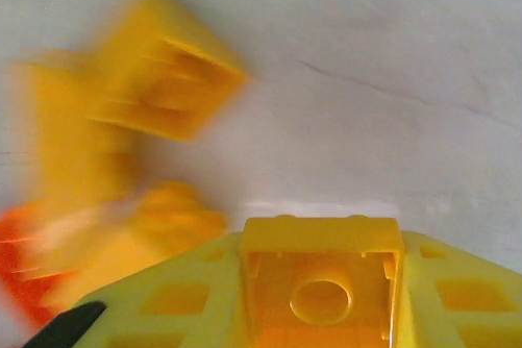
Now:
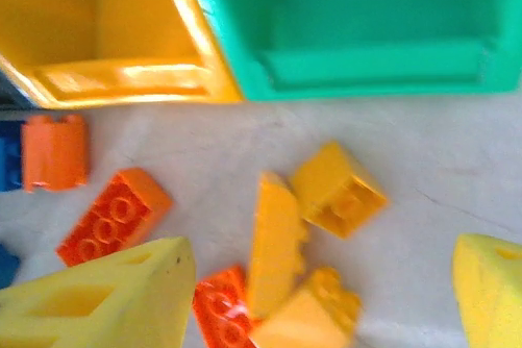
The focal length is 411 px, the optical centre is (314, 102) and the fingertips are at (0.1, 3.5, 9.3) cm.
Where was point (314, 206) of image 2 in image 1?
[113, 98]
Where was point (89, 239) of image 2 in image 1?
out of view
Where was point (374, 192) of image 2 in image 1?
[221, 65]
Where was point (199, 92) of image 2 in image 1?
out of view
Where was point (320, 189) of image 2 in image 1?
[122, 69]
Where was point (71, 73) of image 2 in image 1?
out of view
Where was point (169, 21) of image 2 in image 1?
out of view
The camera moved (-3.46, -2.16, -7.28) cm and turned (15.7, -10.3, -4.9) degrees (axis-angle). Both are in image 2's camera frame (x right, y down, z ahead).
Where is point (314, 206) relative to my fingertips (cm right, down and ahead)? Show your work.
In image 1: (113, 98)
Lens distortion: small
With the camera's turn undone = (113, 98) rotated by (-15.7, 10.3, 4.9) degrees = (190, 196)
Parallax in x = 190 - 314 = -124 px
Pixels from centre = 190 - 314 = -124 px
Depth = (focal length · move right - pixels from centre · move ahead) / parallax = (411 · (-3.46) - (-124) · (-7.28)) / (-124) = (-1422.06 - 902.72) / (-124) = -2324.78 / (-124) = 18.7 cm
Right of the camera = (x - centre x) · depth / focal length = (314 - 314) · 18.7 / 411 = 0.0 cm
Down from the camera = (y - centre y) · depth / focal length = (206 - 102) · 18.7 / 411 = 4.7 cm
Offset = (right, down, depth) - fingertips = (0.0, 4.7, 18.7) - (0.1, 3.5, 9.3) = (-0.1, 1.2, 9.4) cm
Between the fingers? no
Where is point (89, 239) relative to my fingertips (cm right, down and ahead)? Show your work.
In image 1: out of view, so can't triangulate
Depth ≈ 22.7 cm
Right of the camera ≈ -12.6 cm
Down from the camera ≈ 7.6 cm
Offset = (right, down, depth) - fingertips = (-12.6, 7.6, 22.7) - (0.1, 3.5, 9.3) = (-12.7, 4.1, 13.4) cm
Between the fingers? no
